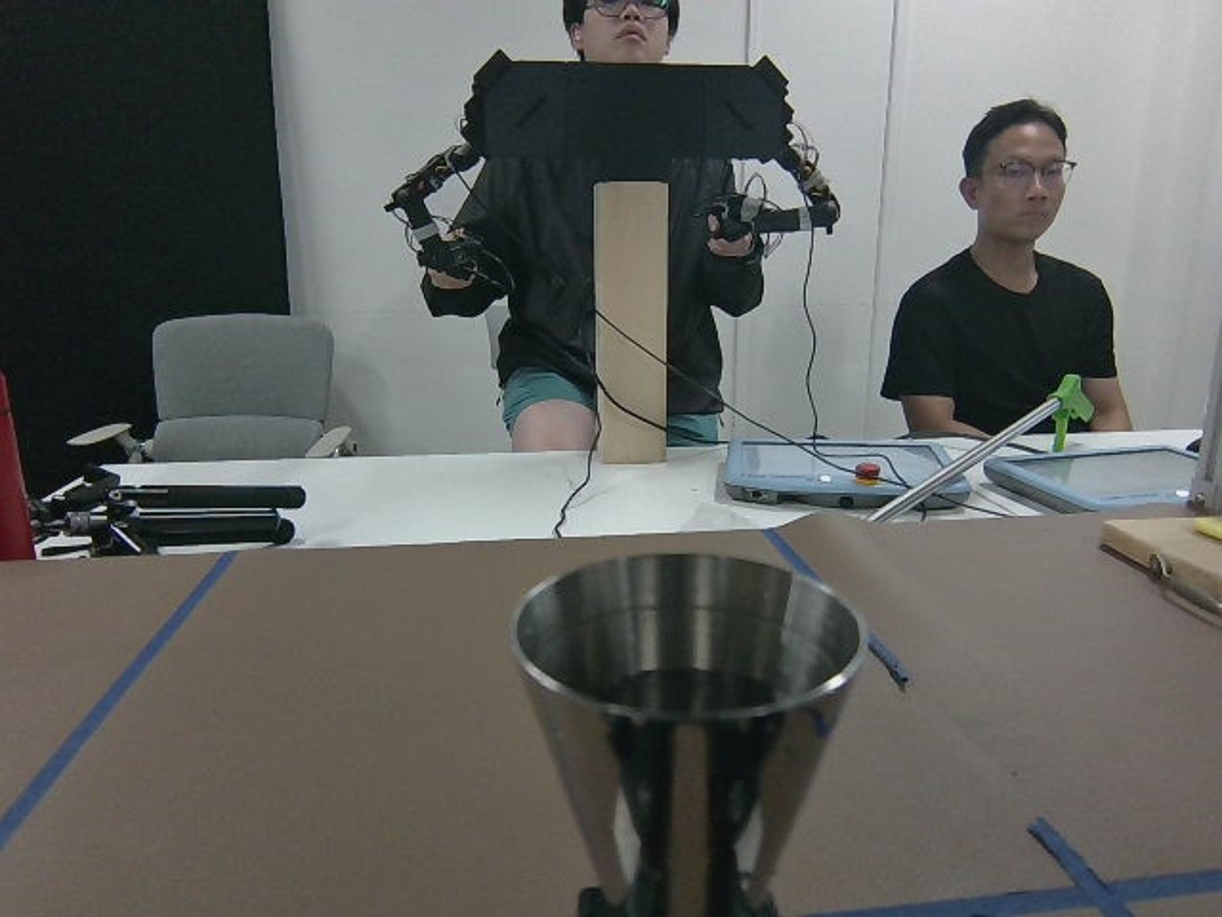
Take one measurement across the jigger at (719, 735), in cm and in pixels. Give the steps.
Physical size ≈ 5.1 cm
Edge pixels: (547, 735), (829, 735)
Size in pixels = 829 - 547 = 282 px
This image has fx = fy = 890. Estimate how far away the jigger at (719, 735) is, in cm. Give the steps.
Depth = focal length × physical size / size in pixels = 890 × 5.1 / 282 = 16.1 cm
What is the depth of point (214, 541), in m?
0.900
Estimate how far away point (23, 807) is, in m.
0.365
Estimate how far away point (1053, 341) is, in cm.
177.5
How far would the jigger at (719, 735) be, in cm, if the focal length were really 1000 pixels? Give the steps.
Depth = focal length × physical size / size in pixels = 1000 × 5.1 / 282 = 18.1 cm
